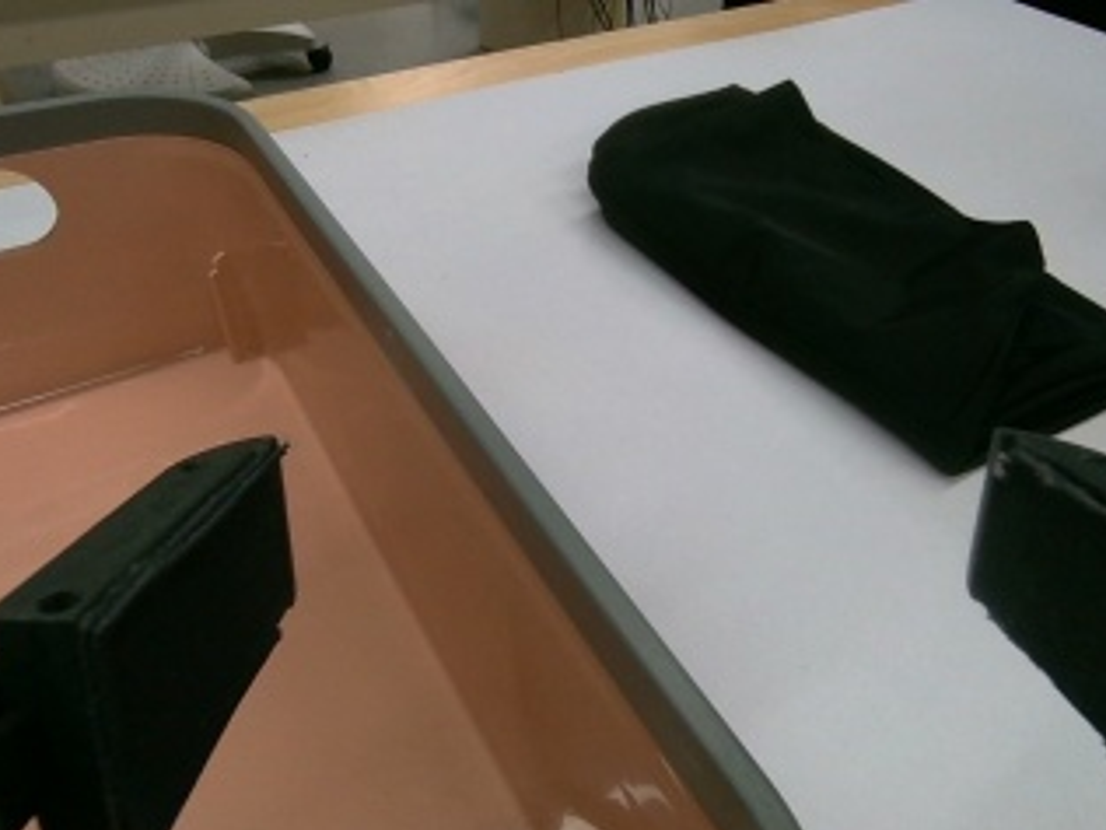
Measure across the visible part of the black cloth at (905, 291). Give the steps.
Actual size ≈ 21.4 cm
Edges: (649, 110), (1083, 417)
Size in pixels = sqrt((1083 - 649)^2 + (417 - 110)^2) = 532 px
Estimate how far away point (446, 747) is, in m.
0.176
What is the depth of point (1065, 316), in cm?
28.0
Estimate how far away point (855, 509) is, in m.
0.231
